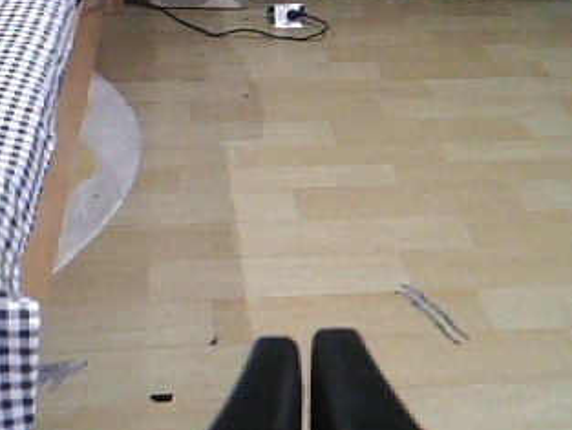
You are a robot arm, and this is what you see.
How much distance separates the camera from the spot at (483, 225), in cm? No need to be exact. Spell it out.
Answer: One hundred eighty-eight centimetres.
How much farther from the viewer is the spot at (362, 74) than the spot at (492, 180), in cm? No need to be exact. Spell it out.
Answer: Forty-eight centimetres.
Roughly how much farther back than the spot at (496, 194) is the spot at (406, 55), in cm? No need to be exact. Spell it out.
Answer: Sixty-six centimetres.
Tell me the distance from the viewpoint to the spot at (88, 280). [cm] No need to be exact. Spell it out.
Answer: One hundred sixty-seven centimetres.
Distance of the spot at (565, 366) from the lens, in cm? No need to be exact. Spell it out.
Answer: One hundred fifty-three centimetres.
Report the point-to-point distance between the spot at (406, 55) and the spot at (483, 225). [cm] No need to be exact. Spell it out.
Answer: Ninety-two centimetres.
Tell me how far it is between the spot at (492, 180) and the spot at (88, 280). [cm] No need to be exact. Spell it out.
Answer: Ninety-four centimetres.
